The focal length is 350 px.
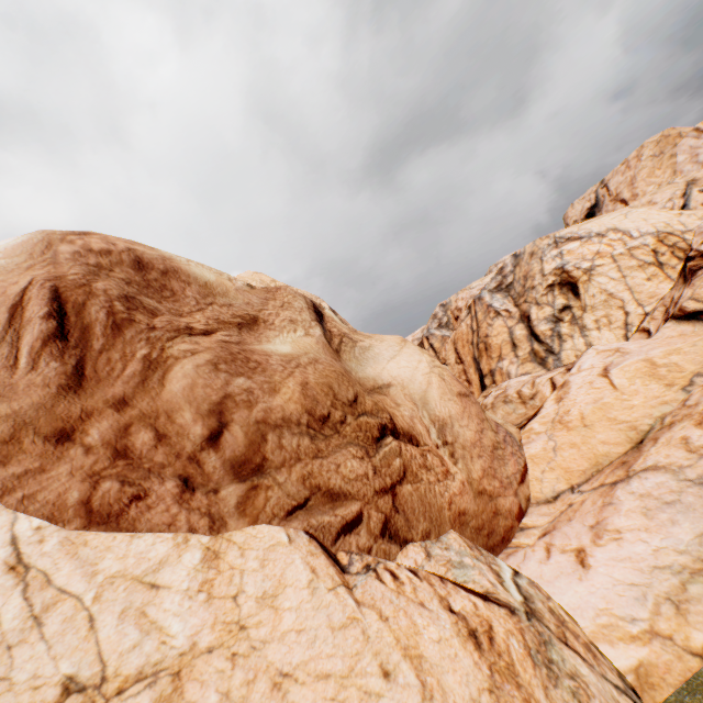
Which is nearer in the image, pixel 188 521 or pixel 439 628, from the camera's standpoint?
pixel 439 628

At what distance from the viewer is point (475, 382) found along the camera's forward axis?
3222cm

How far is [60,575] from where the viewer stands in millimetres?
5047

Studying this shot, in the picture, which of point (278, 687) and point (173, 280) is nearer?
point (278, 687)

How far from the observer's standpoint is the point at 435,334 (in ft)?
149

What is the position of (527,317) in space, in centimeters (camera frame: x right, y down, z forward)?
(1321, -251, 2633)

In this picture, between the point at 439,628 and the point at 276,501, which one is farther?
the point at 276,501

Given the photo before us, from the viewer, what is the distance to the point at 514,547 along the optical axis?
408 inches

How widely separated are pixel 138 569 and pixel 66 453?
7.43 feet

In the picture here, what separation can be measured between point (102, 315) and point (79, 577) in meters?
4.67

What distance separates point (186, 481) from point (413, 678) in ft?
15.3

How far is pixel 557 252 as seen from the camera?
2605cm

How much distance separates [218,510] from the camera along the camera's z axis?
655cm

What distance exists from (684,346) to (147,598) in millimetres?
16641

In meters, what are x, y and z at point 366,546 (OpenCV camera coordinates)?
(0.32, 4.24, 7.64)

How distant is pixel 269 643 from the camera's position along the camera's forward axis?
16.3 ft

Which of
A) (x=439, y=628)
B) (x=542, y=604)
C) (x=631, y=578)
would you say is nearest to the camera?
(x=439, y=628)

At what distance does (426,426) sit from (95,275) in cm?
903

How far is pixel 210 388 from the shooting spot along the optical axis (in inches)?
292

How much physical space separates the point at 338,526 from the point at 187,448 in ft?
11.4

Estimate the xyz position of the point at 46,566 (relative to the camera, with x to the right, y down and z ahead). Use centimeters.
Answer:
(-440, 310, 507)

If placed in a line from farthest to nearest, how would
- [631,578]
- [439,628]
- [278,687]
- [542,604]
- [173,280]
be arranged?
1. [173,280]
2. [631,578]
3. [542,604]
4. [439,628]
5. [278,687]

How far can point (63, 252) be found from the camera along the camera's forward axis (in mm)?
8000
